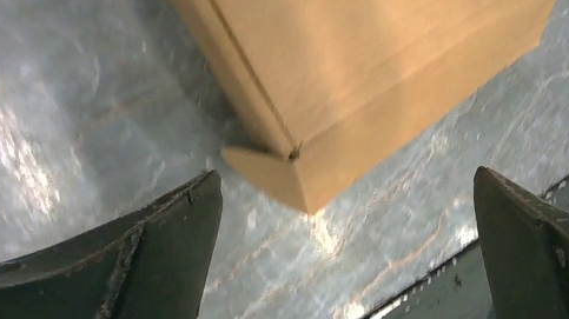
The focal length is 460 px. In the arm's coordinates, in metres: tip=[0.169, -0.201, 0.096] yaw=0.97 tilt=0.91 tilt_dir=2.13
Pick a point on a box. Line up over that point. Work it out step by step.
Box: pixel (351, 2)
Going straight down, the gripper lands at: (299, 166)
Error right in the picture ≈ 0.022 m
Error up in the picture ≈ 0.065 m
Picture right, in the arm's axes = (cos(yaw), sin(yaw)) = (cos(0.97), sin(0.97)) = (0.565, 0.825)
Picture up, in the arm's axes = (-sin(yaw), cos(yaw)) = (-0.825, 0.565)
Move = error right · picture right + error up · picture up = 0.022 · (0.565, 0.825) + 0.065 · (-0.825, 0.565) = (-0.041, 0.055) m
Target = tip + move = (0.169, -0.201) + (-0.041, 0.055) = (0.128, -0.146) m
Distance to move = √((-0.041)² + 0.055²) = 0.069 m
Lined up before moving (within 0.02 m)? 0.069 ≥ 0.02, so no
